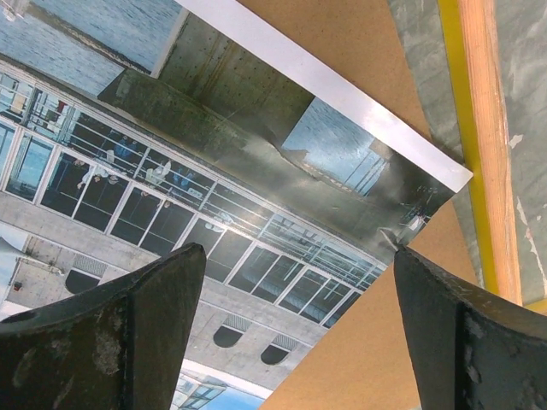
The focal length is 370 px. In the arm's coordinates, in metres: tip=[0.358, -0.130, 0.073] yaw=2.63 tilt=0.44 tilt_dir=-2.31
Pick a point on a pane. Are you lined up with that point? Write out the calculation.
Pane: pixel (0, 134)
Where the gripper would land: (290, 192)
Error right in the picture: about -0.134 m
Error up in the picture: about 0.035 m
Picture right, in the arm's axes = (cos(yaw), sin(yaw)) = (cos(2.63), sin(2.63)) = (-0.872, 0.490)
Picture up, in the arm's axes = (-sin(yaw), cos(yaw)) = (-0.490, -0.872)
Move = error right * picture right + error up * picture up = -0.134 * (-0.872, 0.490) + 0.035 * (-0.490, -0.872) = (0.100, -0.096) m
New position = tip + move = (0.358, -0.130) + (0.100, -0.096) = (0.458, -0.226) m
Length of the move = sqrt(0.100^2 + (-0.096)^2) = 0.139 m
Lined up (within 0.02 m)? 0.139 >= 0.02, so no
